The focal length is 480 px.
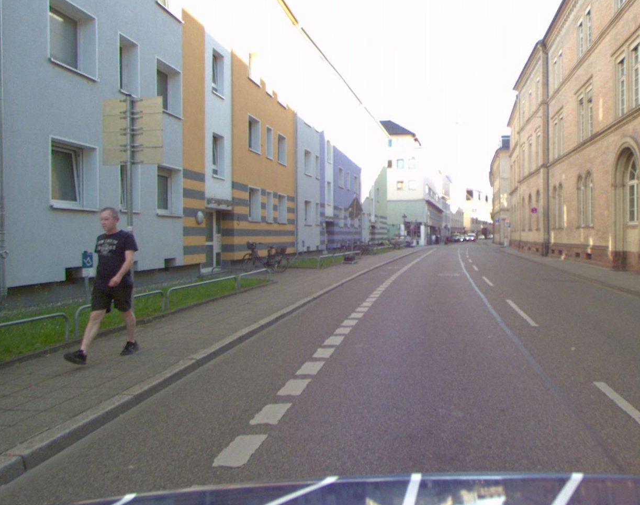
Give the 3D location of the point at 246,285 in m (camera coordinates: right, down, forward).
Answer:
(-1.88, 0.91, 14.29)

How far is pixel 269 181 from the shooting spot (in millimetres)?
21039

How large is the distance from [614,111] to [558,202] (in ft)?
35.9

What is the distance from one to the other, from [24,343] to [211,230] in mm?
10082

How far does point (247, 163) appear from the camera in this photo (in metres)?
18.9

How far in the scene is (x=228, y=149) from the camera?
17.5 m

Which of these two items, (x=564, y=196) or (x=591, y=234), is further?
(x=564, y=196)

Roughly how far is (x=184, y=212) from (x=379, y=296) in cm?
622

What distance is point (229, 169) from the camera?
1756 centimetres

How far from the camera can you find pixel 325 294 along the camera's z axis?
12.9m

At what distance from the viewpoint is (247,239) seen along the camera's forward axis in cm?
1900

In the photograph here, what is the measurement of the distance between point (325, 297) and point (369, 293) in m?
1.22

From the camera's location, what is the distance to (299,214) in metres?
25.3

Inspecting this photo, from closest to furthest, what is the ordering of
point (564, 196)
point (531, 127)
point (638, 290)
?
point (638, 290)
point (564, 196)
point (531, 127)

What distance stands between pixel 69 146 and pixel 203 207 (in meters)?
5.25

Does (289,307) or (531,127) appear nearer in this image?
(289,307)

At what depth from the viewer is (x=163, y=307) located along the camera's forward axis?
9.96m

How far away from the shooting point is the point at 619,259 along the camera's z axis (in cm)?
1716

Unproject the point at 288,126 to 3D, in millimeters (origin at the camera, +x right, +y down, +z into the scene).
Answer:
(-1232, -6114, 23537)

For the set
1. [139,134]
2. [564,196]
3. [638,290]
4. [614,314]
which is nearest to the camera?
[139,134]

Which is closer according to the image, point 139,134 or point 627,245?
point 139,134

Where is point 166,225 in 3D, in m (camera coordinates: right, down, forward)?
(-3.86, -0.76, 13.82)

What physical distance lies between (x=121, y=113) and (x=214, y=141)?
9.73 m
